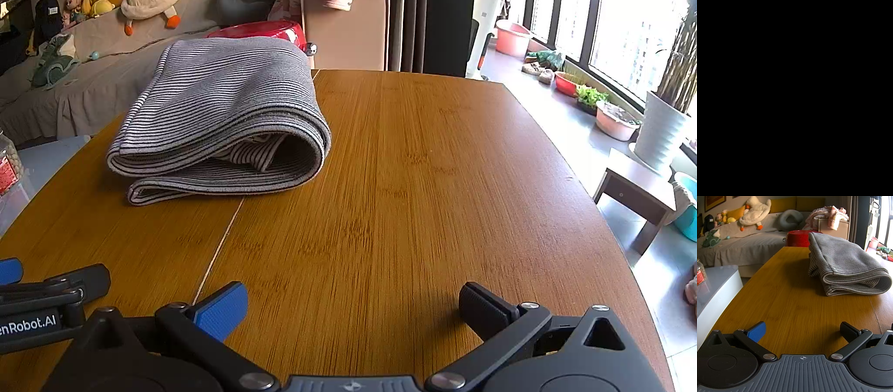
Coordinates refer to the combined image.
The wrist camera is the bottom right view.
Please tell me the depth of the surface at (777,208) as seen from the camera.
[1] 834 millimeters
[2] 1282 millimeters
2

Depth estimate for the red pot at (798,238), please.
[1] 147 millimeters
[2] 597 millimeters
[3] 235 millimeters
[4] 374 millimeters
2

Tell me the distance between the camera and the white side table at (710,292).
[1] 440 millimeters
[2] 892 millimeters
1

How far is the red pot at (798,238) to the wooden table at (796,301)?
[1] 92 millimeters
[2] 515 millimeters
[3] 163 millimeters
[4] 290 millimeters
2

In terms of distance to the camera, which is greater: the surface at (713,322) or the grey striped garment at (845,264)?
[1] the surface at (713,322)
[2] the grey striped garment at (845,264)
1

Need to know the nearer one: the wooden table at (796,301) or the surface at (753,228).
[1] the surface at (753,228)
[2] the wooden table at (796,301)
2

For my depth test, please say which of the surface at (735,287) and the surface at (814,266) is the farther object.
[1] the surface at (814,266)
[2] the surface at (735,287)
2

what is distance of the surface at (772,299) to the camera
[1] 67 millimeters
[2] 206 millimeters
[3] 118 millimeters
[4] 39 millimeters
2

